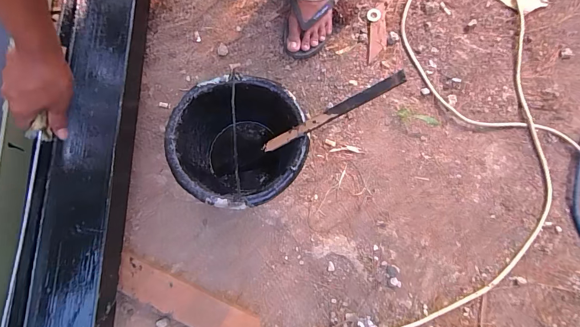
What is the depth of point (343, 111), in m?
0.582
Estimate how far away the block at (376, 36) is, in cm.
83.0
